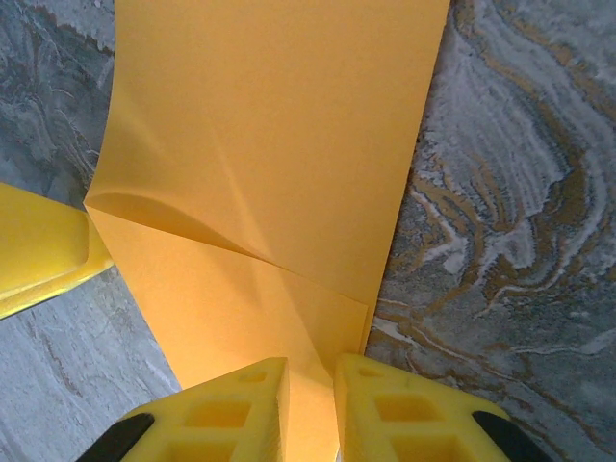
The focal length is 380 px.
How far is the creased paper at [269, 144] to the surface at [111, 218]? -> 6.6cm.
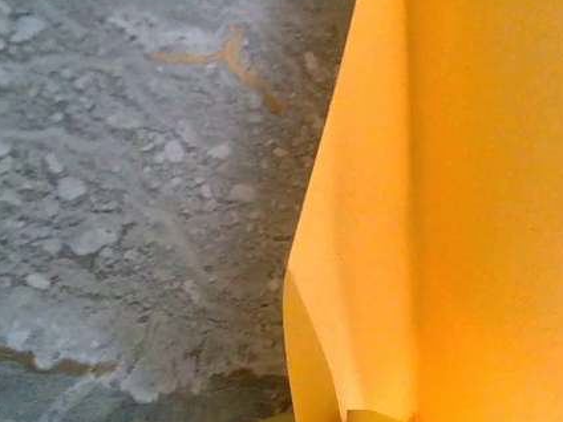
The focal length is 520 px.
How far is the orange paper at [526, 190] to the surface at [376, 49]? -> 3.4cm.
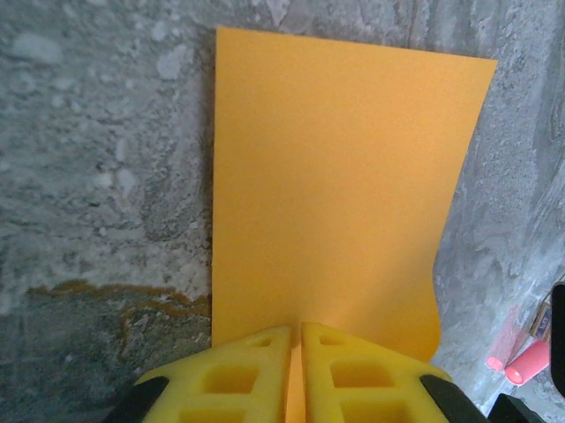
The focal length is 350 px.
How far is the sheet at [340, 176] to the surface at [539, 251]? -> 27.5cm.
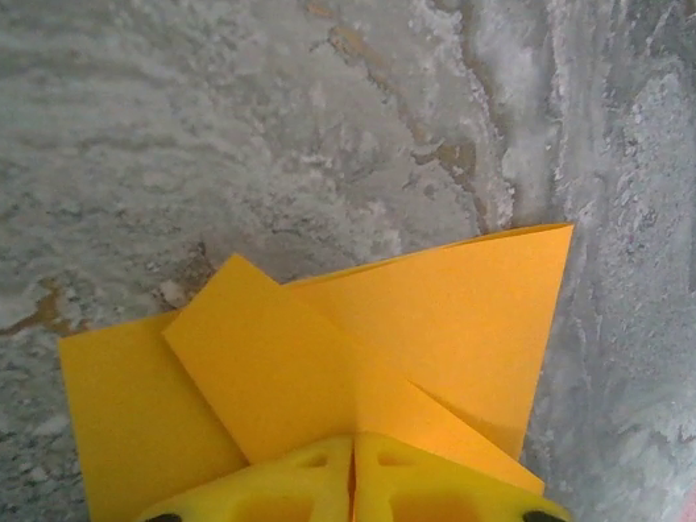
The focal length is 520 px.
How far is the surface at [639, 190] to the paper at [439, 319]? -> 7.5cm.
